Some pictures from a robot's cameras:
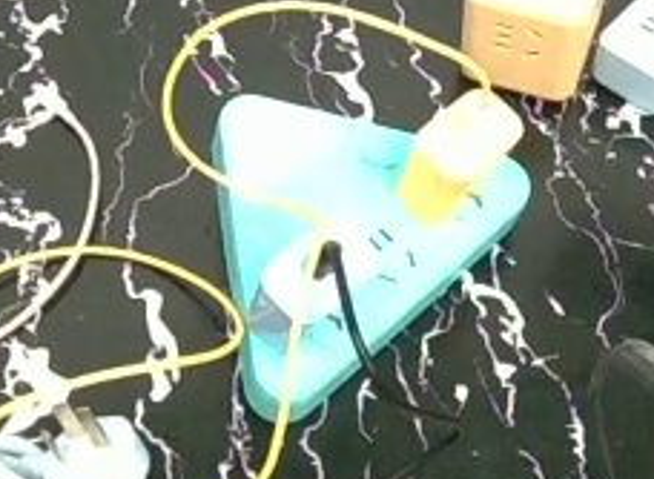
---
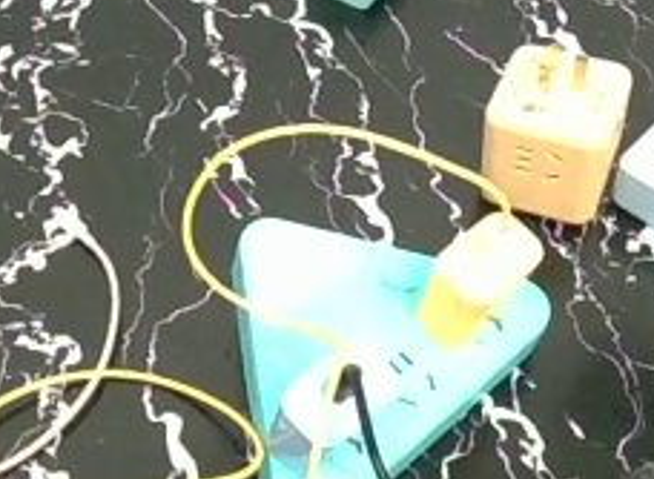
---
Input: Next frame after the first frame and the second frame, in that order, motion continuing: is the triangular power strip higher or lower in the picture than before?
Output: Lower
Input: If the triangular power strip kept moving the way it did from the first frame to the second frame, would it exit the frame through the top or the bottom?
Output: The bottom
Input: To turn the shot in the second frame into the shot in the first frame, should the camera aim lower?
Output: Yes
